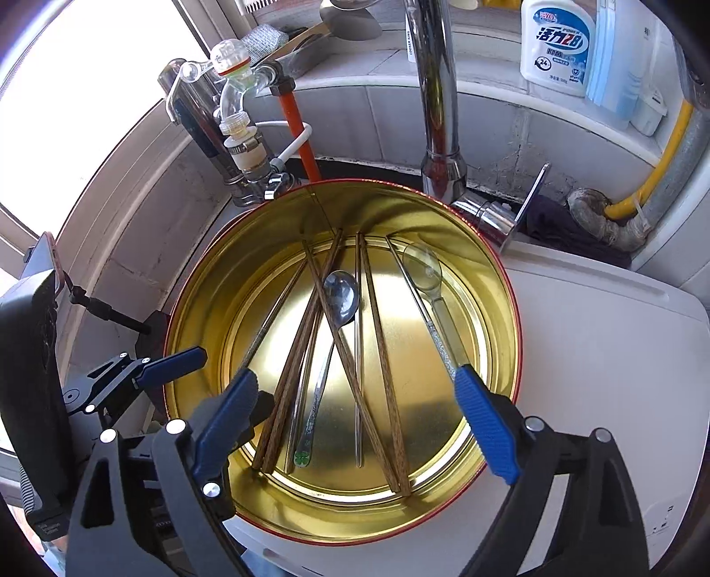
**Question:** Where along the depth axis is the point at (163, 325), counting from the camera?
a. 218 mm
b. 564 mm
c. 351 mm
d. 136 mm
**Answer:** c.

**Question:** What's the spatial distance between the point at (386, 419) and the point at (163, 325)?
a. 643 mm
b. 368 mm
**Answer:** b.

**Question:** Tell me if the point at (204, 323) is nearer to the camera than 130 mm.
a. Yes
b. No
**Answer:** b.

